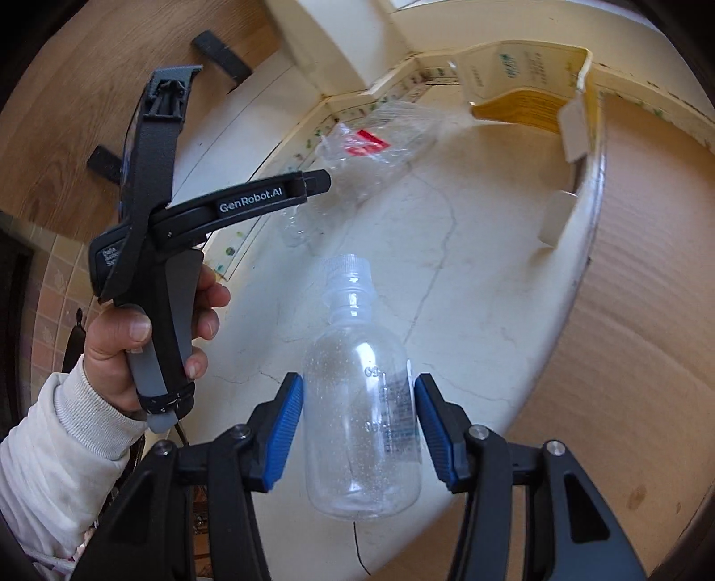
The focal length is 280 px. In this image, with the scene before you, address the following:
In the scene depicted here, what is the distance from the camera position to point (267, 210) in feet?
0.424

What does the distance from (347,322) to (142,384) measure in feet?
0.435

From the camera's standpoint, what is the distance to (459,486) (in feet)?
0.197

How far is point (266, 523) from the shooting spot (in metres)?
0.161

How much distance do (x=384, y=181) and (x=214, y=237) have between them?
0.205 meters

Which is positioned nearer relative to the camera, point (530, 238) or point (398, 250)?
point (530, 238)

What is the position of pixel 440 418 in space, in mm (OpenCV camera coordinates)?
(27, 37, 82)

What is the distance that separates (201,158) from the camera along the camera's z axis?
9.37 inches

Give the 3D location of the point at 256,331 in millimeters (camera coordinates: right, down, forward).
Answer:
(-94, 23, 239)

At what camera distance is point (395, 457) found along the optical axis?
0.303ft

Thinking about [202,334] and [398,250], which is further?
[398,250]

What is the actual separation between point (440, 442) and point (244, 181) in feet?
1.090

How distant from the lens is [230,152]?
258mm

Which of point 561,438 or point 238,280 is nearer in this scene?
point 561,438

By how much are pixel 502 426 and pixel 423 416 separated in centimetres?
5.6

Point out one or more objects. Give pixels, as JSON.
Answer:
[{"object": "small clear plastic bottle", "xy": [362, 402]}]

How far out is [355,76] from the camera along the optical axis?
22.8 cm

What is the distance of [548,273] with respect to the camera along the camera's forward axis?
12.9 centimetres
